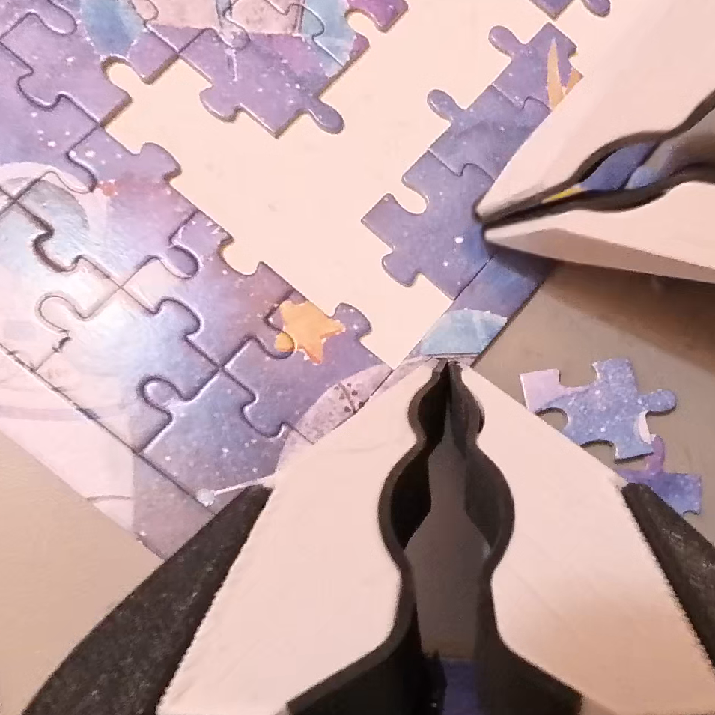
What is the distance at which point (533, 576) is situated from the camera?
7.4 cm

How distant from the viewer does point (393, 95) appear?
17.5 centimetres

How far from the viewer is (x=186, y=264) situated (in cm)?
16.3

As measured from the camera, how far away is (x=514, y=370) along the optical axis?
156mm

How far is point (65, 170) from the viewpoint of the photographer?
168 mm

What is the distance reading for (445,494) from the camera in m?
0.148

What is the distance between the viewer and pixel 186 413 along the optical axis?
15.4cm

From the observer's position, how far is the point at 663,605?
0.067 meters
